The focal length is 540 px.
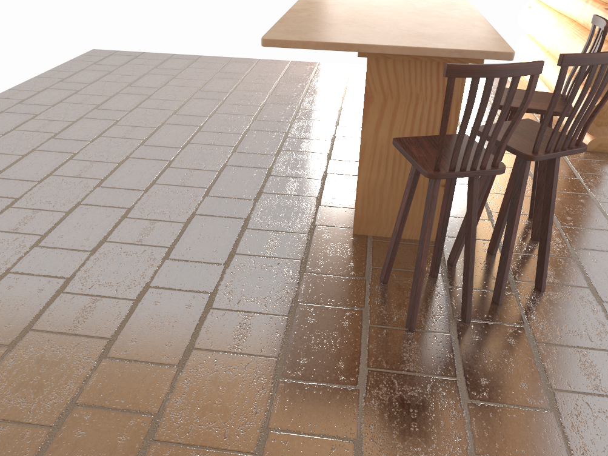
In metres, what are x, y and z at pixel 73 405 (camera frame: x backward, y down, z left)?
(-2.24, 0.74, 0.96)

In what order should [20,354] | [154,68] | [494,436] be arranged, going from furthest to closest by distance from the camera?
[154,68] > [20,354] > [494,436]

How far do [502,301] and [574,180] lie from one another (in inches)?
75.3

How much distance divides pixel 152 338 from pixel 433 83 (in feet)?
6.48

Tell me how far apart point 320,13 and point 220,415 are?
2.36 meters

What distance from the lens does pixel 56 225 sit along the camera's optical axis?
11.4 feet

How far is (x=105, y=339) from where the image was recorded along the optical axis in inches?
102

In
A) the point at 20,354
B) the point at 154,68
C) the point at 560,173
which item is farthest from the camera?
the point at 154,68

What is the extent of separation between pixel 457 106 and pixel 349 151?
1.73 metres

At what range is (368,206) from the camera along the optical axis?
11.0ft

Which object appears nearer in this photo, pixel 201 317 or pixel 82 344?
pixel 82 344

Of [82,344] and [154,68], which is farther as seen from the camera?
[154,68]

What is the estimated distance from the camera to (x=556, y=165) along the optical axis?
267 centimetres

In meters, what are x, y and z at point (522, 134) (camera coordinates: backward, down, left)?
(-2.69, -0.47, -1.09)

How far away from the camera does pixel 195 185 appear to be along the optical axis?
158 inches

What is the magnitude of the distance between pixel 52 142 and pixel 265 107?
6.84 ft

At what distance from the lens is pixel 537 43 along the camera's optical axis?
6522mm

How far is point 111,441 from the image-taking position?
82.5 inches

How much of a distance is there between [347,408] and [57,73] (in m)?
5.91

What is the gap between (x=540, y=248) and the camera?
2.90 meters

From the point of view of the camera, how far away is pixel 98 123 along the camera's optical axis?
16.7ft

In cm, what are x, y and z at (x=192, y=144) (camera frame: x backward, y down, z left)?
(-470, -73, 98)

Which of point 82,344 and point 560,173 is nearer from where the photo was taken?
point 82,344
